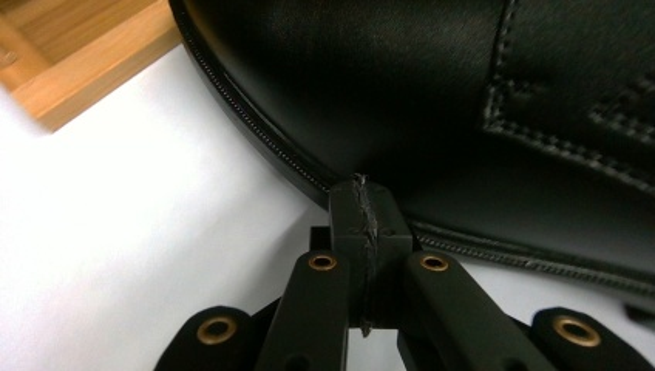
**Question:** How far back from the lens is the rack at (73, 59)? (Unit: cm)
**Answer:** From where the picture was taken, the rack at (73, 59) is about 14.6 cm away.

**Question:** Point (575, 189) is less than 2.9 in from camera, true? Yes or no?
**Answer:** no

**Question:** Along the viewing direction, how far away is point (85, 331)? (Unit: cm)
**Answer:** The range from the camera to point (85, 331) is 11.6 cm.

